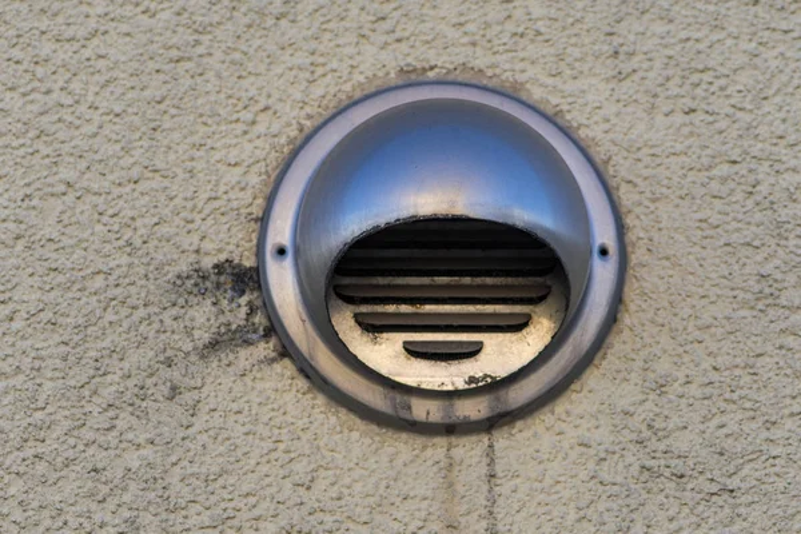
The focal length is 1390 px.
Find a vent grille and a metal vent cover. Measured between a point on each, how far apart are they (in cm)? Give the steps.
Vent grille: pixel (447, 299), depth ≈ 63.5 cm
Metal vent cover: pixel (441, 255), depth ≈ 63.1 cm
Offset in the image plane ≈ 2.0 cm
Depth offset = 63.5 - 63.1 = 0.4 cm
Straight-line distance = √(offset in the image plane² + depth offset²) = √(2.0² + 0.4²) = 2.0 cm
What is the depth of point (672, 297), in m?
0.659
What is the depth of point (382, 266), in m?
0.631
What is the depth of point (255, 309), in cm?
66.1
